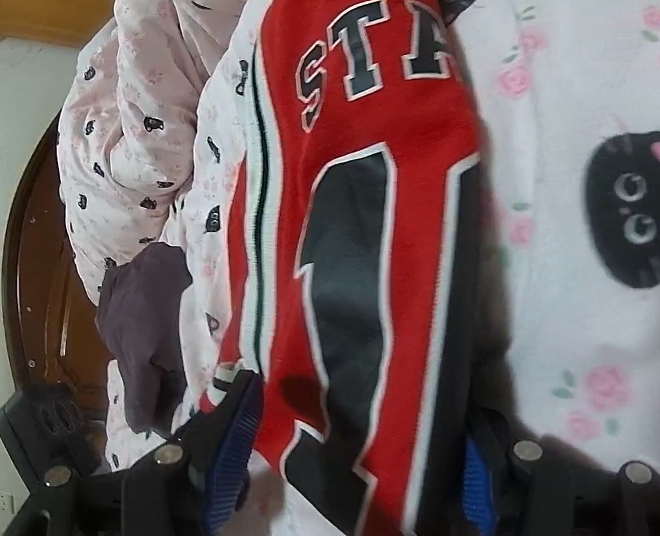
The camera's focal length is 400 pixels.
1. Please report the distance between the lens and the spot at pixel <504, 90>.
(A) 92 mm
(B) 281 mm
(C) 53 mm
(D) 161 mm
A
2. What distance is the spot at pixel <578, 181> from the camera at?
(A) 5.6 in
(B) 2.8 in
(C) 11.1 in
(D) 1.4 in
B
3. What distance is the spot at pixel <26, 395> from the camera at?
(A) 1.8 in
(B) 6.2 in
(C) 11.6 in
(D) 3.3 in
B
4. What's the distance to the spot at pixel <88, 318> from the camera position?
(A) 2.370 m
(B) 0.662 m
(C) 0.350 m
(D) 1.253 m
D
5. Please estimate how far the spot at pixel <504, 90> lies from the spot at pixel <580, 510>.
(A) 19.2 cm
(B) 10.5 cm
B
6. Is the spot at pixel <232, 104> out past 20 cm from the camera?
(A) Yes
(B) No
A
